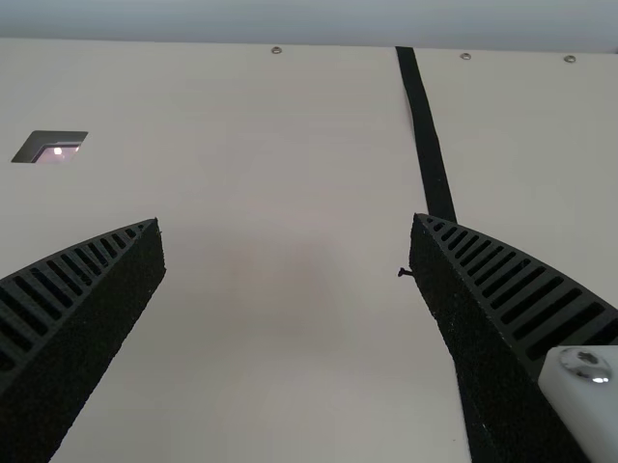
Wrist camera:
Work out how far the black strip at (425, 135) is from the camera's viewpoint. Answer in millimeters.
Answer:
416 millimetres
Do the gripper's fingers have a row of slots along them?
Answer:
Yes, both fingers have a row of slots along them.
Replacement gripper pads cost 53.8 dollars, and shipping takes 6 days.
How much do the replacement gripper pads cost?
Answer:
The replacement gripper pads cost 53.8 dollars.
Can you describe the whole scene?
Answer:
Two dark gripper fingers reach in from the left and right over a plain, pale tabletop. A dark strip runs along the right side of the table, and a four-sided cutout or reflective patch sits at the upper left. A few small round metal fasteners line the far edge.
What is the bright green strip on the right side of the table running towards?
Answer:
The strip is black, not green, and it runs towards the far edge of the table.
